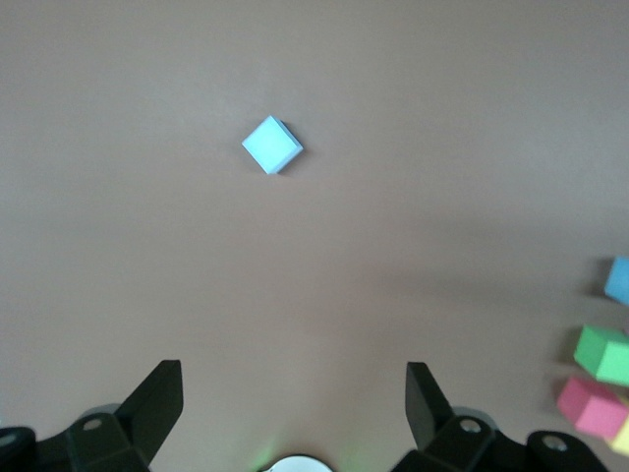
### How far does the camera sit from the point at <91, 299> (inches)?
28.2

### Tell me the distance between the point at <91, 299> and the point at <148, 348>. (in inches)
5.6

### Quick sanity check: the point at <160, 218> more than 47 inches out from the camera? True or false?
False.

